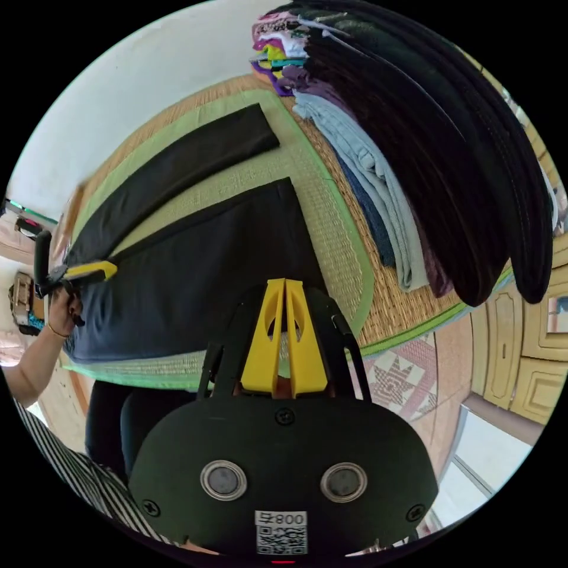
<question>How much further away from here is point (409, 386) than point (235, 149)?</question>
<answer>0.508 m</answer>
<question>Distance from camera: which is greater, point (273, 171) or point (379, 313)?</question>
<answer>point (273, 171)</answer>
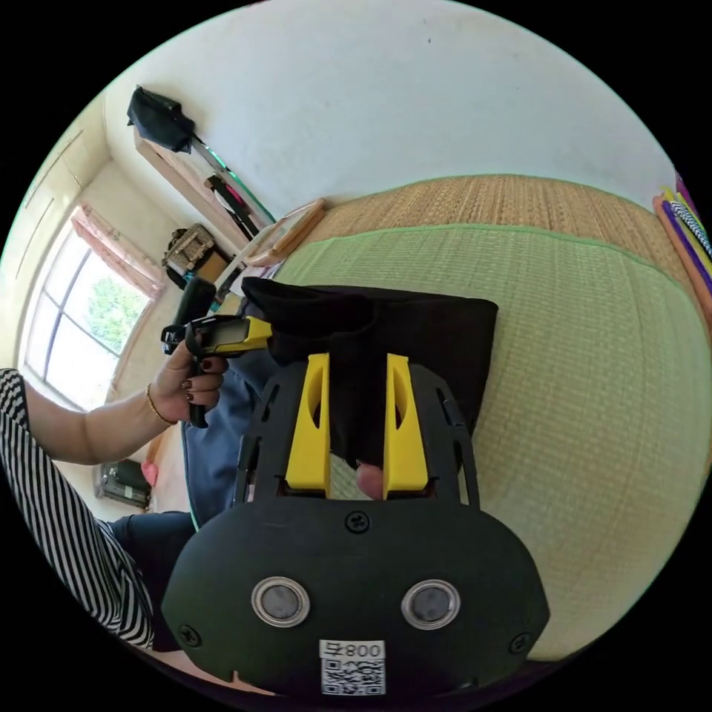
<question>How much further away from here is point (193, 268) than point (451, 269)?</question>
<answer>1.510 m</answer>
<question>Distance from camera: which is greater, point (274, 437) or point (193, 385)?</question>
<answer>point (193, 385)</answer>
